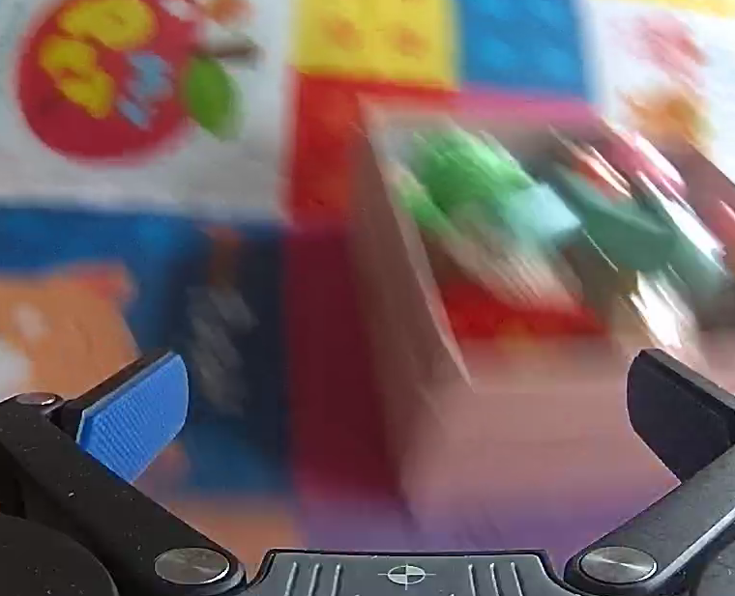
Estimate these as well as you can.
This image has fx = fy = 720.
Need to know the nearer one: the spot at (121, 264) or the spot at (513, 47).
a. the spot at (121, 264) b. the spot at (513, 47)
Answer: a
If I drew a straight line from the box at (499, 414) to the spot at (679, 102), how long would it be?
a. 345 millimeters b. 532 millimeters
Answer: a
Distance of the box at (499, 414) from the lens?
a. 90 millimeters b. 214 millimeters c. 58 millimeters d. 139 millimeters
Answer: b
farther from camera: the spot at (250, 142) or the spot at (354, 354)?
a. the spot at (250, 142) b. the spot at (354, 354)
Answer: a
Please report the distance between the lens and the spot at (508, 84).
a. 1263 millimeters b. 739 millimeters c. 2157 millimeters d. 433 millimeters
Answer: d
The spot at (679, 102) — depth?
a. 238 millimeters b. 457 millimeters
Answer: b
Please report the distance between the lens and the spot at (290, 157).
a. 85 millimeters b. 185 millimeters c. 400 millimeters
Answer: c
